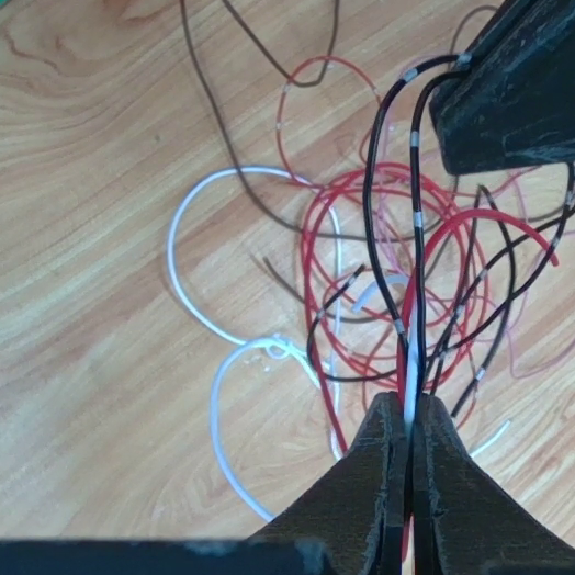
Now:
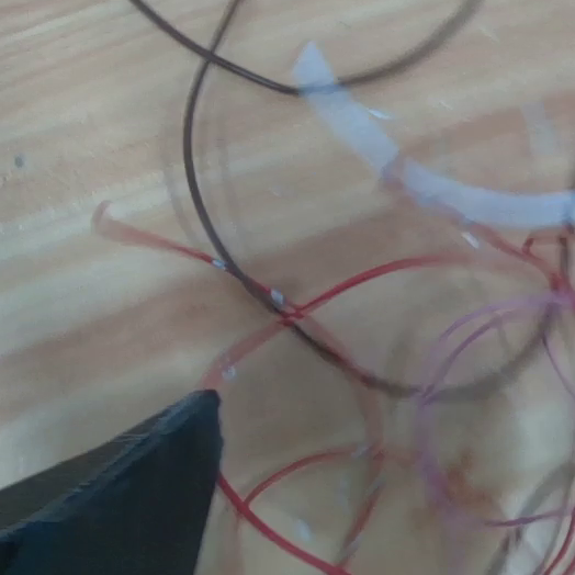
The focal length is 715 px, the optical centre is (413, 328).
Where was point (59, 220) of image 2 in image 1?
[186, 164]
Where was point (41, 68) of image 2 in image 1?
[150, 82]
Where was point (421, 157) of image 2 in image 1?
[355, 86]
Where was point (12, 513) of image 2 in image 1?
on the gripper
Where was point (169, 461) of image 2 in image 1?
on the gripper
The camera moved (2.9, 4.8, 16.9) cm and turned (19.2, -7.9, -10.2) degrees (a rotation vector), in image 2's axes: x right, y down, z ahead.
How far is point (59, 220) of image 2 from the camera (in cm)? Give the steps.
Match in image 1: (186, 164)
Lens distortion: small
Corrected for the turn = (186, 164) rotated by (-19.2, 7.9, 10.2) degrees = (305, 380)
Disparity in x = 305 − 59 = 246 px
Pixels from centre = 305 − 413 = -108 px
Depth = (focal length × move right − pixels from centre × move ahead) / disparity = (715 × 2.9 − (-108) × 16.9) / 246 = (2073.5 − (-1825.2)) / 246 = 3898.7 / 246 = 15.8 cm
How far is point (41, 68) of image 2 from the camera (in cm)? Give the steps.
Match in image 1: (150, 82)
Lens distortion: small
Corrected for the turn = (150, 82) rotated by (-19.2, 7.9, 10.2) degrees = (292, 304)
Disparity in x = 292 − 41 = 251 px
Pixels from centre = 292 − 413 = -121 px
Depth = (focal length × move right − pixels from centre × move ahead) / disparity = (715 × 2.9 − (-121) × 16.9) / 251 = (2073.5 − (-2044.9)) / 251 = 4118.4 / 251 = 16.4 cm
